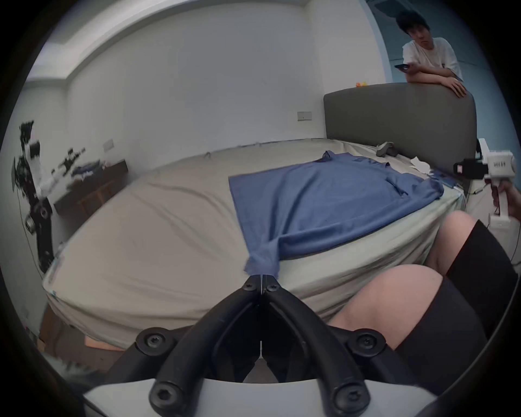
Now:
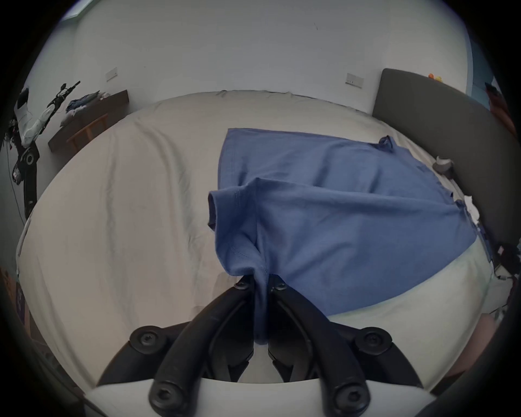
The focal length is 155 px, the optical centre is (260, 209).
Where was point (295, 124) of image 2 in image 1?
[265, 165]
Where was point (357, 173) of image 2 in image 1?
[301, 177]
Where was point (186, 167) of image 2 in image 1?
[215, 196]
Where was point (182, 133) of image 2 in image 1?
[200, 184]
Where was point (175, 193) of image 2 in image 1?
[216, 204]
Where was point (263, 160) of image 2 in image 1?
[253, 185]
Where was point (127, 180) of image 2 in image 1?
[180, 207]
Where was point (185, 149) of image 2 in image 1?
[208, 190]
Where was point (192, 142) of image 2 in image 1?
[210, 186]
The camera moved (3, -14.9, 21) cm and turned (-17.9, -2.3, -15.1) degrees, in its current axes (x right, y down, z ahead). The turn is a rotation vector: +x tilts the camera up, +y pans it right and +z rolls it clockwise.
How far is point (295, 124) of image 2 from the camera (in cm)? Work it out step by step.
Match in image 1: (265, 165)
Lens distortion: too large to triangulate
Depth ≈ 40.1 cm
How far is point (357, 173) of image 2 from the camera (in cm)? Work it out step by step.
Match in image 1: (301, 177)
Lens distortion: too large to triangulate
Depth ≈ 22.5 cm
